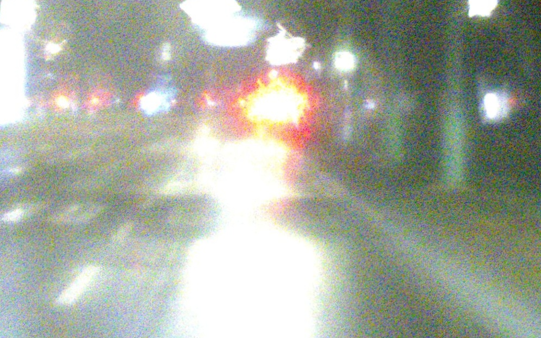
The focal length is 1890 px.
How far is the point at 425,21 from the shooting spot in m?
42.8

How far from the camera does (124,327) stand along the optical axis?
43.1 m

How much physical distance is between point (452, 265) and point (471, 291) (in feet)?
5.02

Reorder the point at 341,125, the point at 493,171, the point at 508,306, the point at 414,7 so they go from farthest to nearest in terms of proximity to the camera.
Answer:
the point at 341,125
the point at 414,7
the point at 493,171
the point at 508,306

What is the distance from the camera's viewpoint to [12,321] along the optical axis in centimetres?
4306

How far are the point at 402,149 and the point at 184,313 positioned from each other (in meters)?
6.18

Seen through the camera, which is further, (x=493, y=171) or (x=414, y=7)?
(x=414, y=7)

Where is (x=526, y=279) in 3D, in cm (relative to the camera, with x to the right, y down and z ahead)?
(196, 85, 1458)

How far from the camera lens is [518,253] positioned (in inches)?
672

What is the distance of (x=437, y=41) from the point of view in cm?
4265

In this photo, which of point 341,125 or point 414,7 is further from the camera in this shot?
point 341,125

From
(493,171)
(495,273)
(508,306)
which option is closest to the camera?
(508,306)

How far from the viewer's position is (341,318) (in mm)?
43141

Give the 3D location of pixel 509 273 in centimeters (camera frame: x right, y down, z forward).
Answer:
(189, 82, 1506)

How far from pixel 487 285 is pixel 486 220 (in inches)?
290

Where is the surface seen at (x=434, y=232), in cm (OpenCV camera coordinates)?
(175, 67, 2016)

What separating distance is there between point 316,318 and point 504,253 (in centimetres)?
2633

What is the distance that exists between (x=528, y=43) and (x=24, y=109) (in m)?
22.1

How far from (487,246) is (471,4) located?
417 inches

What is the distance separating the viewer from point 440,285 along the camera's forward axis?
16.0 metres

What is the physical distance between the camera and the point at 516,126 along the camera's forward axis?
64.6 metres

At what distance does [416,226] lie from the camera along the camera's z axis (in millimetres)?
21129
